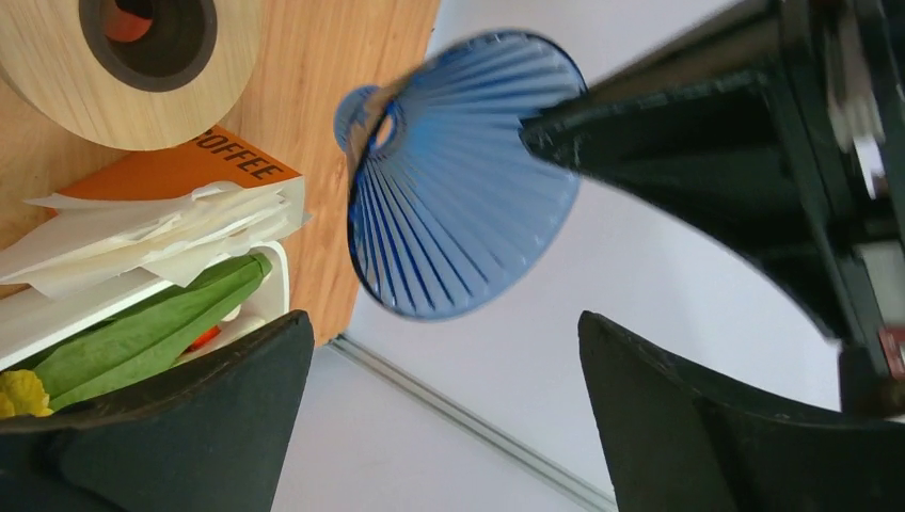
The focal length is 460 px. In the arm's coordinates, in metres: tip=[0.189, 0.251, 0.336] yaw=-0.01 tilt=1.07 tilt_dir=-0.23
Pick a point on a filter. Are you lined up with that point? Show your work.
Filter: at (460, 205)
Spot straight below the gripper: (403, 294)
Gap right in the picture ~ 0.047 m
Gap up in the picture ~ -0.012 m (measured in the arm's xy plane; from this camera angle, the point appears above the landing spot)
Picture right, in the arm's axes = (cos(yaw), sin(yaw)) = (cos(-0.01), sin(-0.01)) = (1.000, -0.010)
Picture up, in the arm's axes = (-sin(yaw), cos(yaw)) = (0.010, 1.000)
Move = gap right * picture right + gap up * picture up = 0.047 * (1.000, -0.010) + (-0.012) * (0.010, 1.000) = (0.047, -0.012) m
New position = tip + move = (0.189, 0.251) + (0.047, -0.012) = (0.236, 0.239) m
Distance to move = sqrt(0.047**2 + (-0.012)**2) = 0.049 m
Lined up (within 0.02 m)? 0.049 >= 0.02, so no
